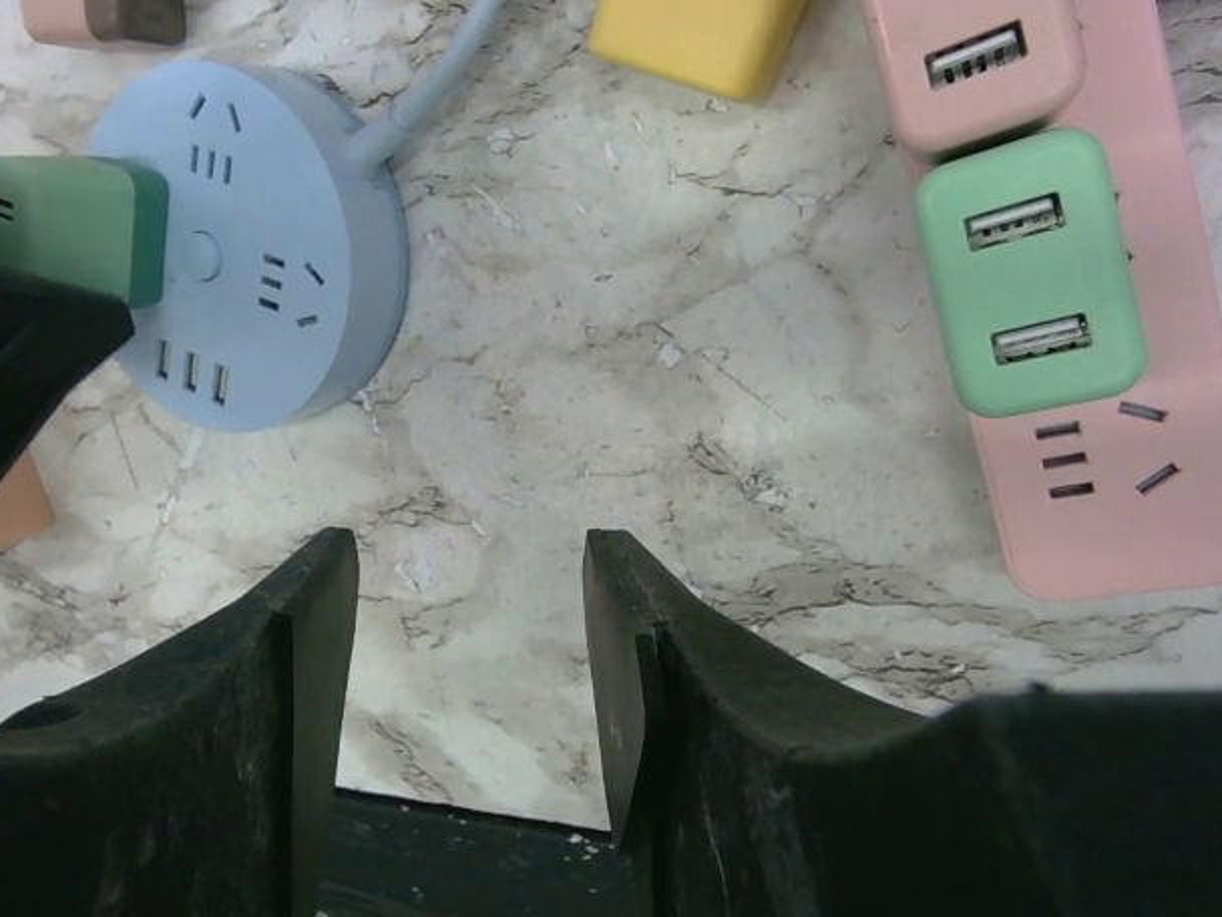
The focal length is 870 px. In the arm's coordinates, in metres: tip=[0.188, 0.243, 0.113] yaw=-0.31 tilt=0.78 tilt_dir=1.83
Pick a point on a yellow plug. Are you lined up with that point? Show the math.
Yellow plug: pixel (698, 17)
Going straight down, the gripper lands at: (661, 426)
Error right in the image ≈ 0.014 m
Error up in the image ≈ 0.096 m
Image right, in the arm's axes = (cos(yaw), sin(yaw)) = (cos(-0.31), sin(-0.31)) = (0.952, -0.305)
Image up, in the arm's axes = (-sin(yaw), cos(yaw)) = (0.305, 0.952)
Move = error right × image right + error up × image up = 0.014 × (0.952, -0.305) + 0.096 × (0.305, 0.952) = (0.043, 0.087) m
Target = tip + move = (0.188, 0.243) + (0.043, 0.087) = (0.231, 0.330) m
Distance to move = √(0.043² + 0.087²) = 0.097 m
Lined up (within 0.02 m)? 0.097 ≥ 0.02, so no
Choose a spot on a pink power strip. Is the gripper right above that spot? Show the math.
Pink power strip: pixel (1118, 475)
Going straight down, the gripper lands at: (661, 426)
Error right in the image ≈ 0.100 m
Error up in the image ≈ 0.006 m, after correcting for the viewing angle (in raw pixels, the point is below the landing spot)
Image right, in the arm's axes = (cos(yaw), sin(yaw)) = (cos(-0.31), sin(-0.31)) = (0.952, -0.305)
Image up, in the arm's axes = (-sin(yaw), cos(yaw)) = (0.305, 0.952)
Move = error right × image right + error up × image up = 0.100 × (0.952, -0.305) + 0.006 × (0.305, 0.952) = (0.097, -0.025) m
Target = tip + move = (0.188, 0.243) + (0.097, -0.025) = (0.285, 0.218) m
Distance to move = √(0.097² + (-0.025)²) = 0.100 m
Lined up (within 0.02 m)? 0.100 ≥ 0.02, so no
